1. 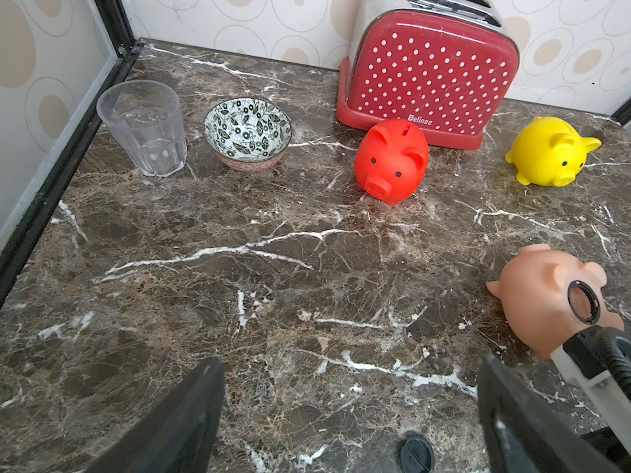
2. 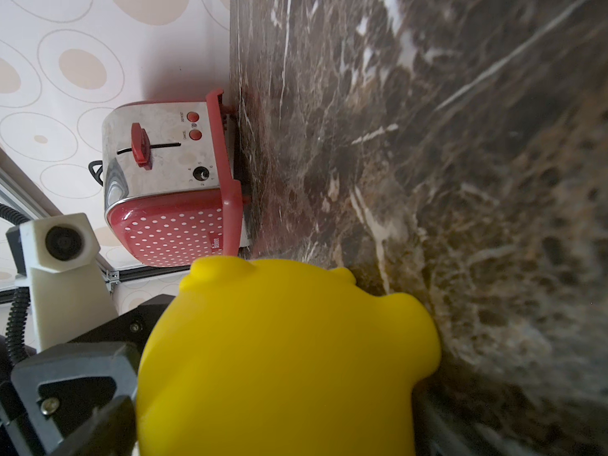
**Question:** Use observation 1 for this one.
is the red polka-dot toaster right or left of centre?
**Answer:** Right.

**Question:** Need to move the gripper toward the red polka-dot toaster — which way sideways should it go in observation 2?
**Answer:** Left.

